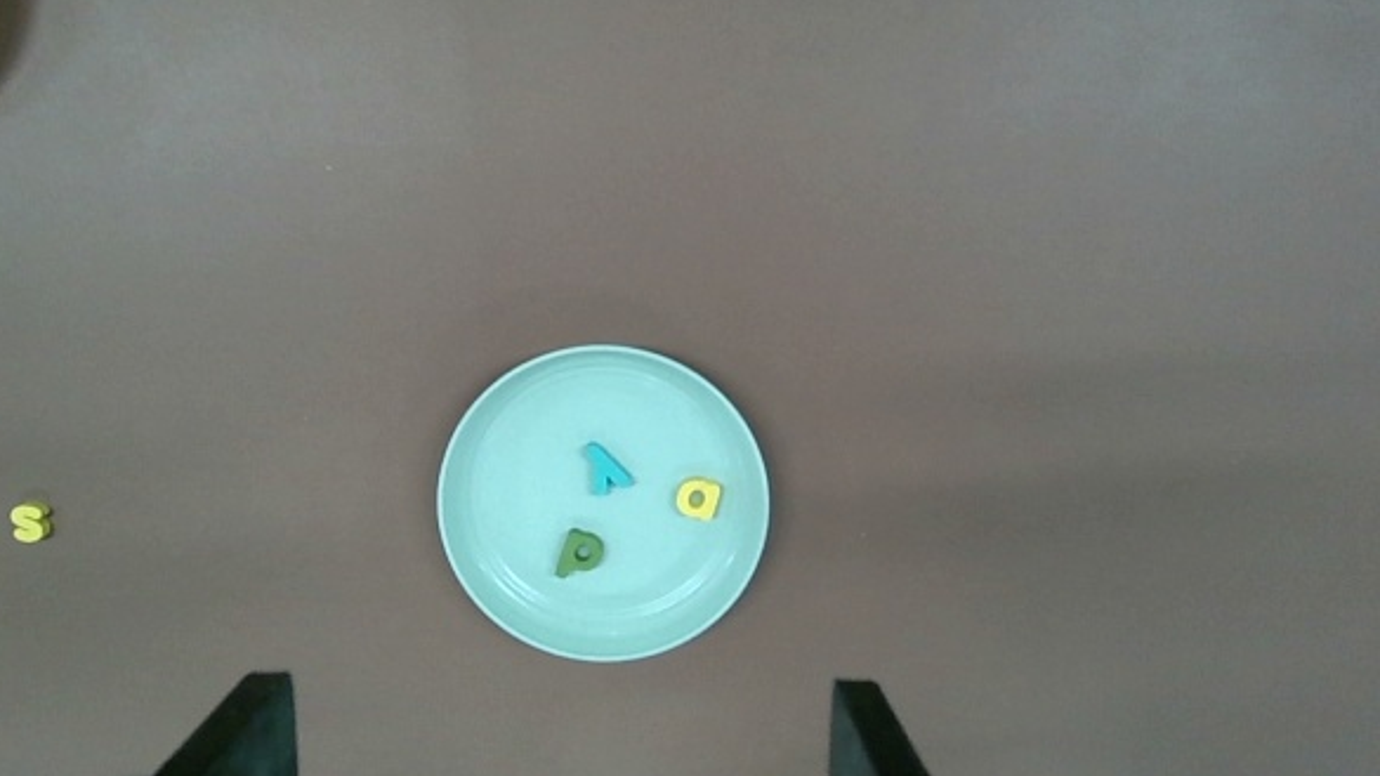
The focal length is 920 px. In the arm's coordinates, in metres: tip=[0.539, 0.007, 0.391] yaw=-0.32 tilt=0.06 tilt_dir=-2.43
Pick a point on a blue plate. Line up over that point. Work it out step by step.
Blue plate: pixel (590, 534)
Spot straight below the gripper: (625, 362)
Offset right in the image ≈ -0.022 m
Offset up in the image ≈ -0.111 m
Image right, in the arm's axes = (cos(yaw), sin(yaw)) = (cos(-0.32), sin(-0.32)) = (0.949, -0.315)
Image up, in the arm's axes = (-sin(yaw), cos(yaw)) = (0.315, 0.949)
Move = offset right × image right + offset up × image up = -0.022 × (0.949, -0.315) + (-0.111) × (0.315, 0.949) = (-0.056, -0.098) m
Goal = tip + move = (0.539, 0.007) + (-0.056, -0.098) = (0.483, -0.091) m
Distance to move = √((-0.056)² + (-0.098)²) = 0.113 m
Lined up before moving (within 0.02 m)? 0.113 ≥ 0.02, so no
